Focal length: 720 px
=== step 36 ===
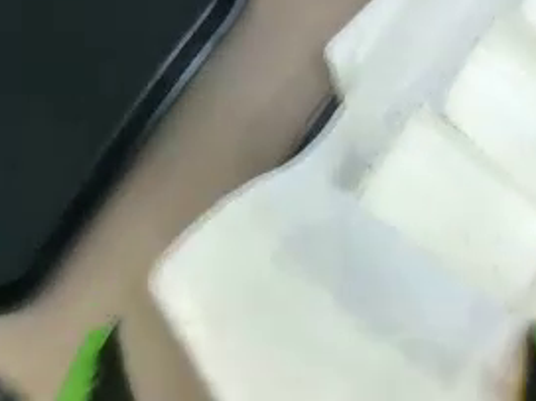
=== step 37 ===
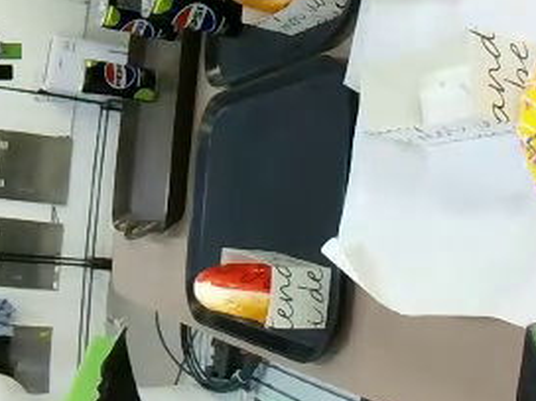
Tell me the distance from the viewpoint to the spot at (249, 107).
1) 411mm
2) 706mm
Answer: 2
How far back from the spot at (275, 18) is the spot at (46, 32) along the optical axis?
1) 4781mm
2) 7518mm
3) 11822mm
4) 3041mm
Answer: 4
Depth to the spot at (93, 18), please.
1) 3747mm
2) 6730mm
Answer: 1
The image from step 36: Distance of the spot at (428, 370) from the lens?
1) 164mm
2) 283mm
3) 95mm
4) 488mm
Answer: 2
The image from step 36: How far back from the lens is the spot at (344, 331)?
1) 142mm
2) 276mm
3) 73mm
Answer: 2
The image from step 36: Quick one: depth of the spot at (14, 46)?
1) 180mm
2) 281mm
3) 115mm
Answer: 2
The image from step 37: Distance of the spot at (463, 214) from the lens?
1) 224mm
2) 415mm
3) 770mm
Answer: 2
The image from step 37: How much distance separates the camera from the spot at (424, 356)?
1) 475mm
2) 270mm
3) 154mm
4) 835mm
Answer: 1
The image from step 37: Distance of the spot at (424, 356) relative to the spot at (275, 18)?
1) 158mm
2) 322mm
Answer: 2
